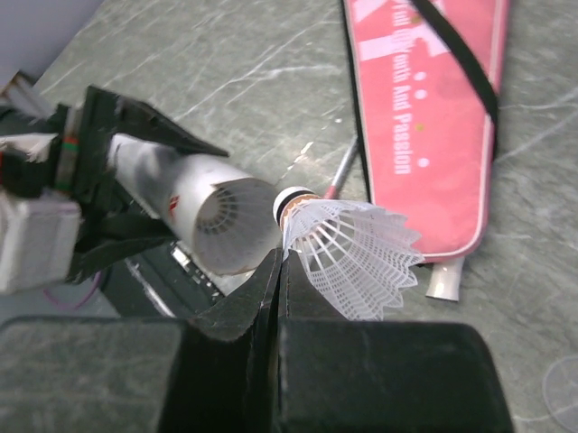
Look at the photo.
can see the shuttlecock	true
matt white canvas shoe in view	false
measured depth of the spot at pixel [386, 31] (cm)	42.7
